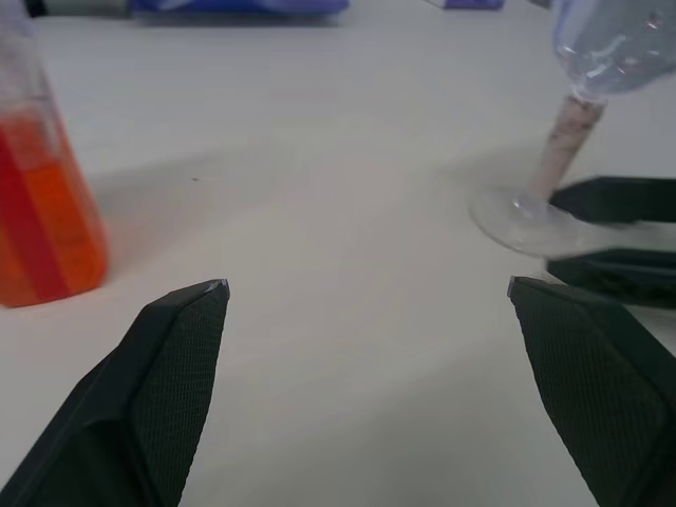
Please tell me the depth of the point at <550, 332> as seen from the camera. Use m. 0.085
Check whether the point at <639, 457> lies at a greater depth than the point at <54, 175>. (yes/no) No
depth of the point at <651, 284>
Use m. 0.170
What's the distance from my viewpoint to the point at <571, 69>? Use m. 0.181
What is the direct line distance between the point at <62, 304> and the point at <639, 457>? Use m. 0.191
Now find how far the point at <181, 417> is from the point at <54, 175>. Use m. 0.123
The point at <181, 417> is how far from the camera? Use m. 0.072
